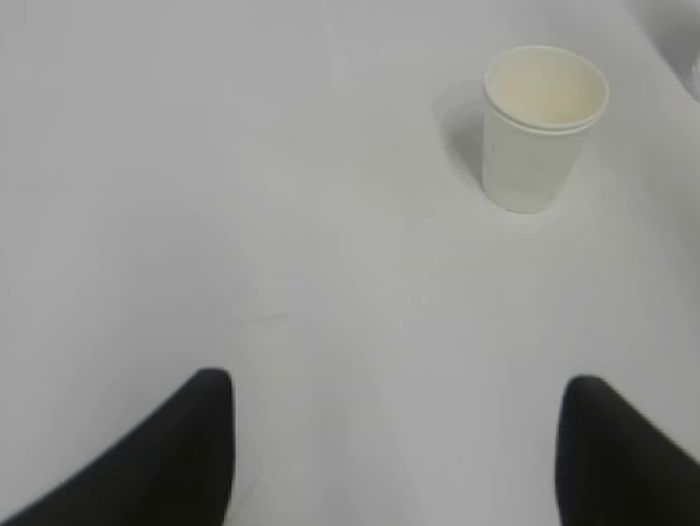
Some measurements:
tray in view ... No.
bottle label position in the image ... No bottle label visible.
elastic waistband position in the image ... Not found.
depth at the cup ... 37.8 centimetres.
